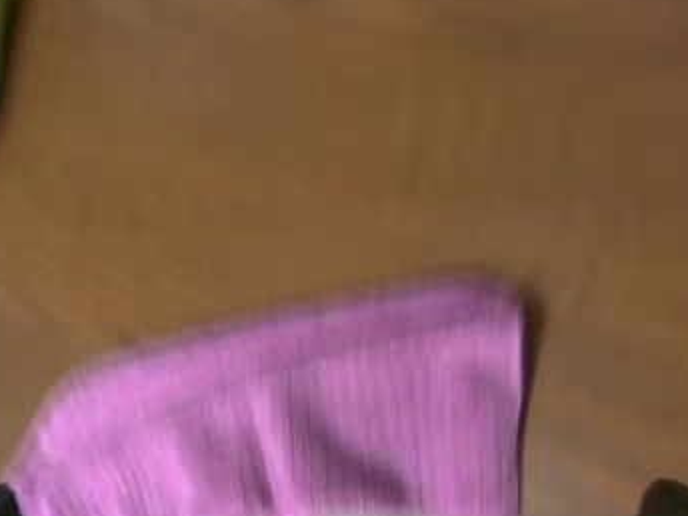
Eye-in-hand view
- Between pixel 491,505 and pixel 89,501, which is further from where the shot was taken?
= pixel 89,501
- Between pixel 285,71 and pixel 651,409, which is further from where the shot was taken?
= pixel 285,71
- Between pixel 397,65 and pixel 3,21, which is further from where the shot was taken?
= pixel 3,21
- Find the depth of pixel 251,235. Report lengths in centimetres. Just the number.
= 36.9
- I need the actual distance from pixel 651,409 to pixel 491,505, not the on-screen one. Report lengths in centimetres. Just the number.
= 7.8
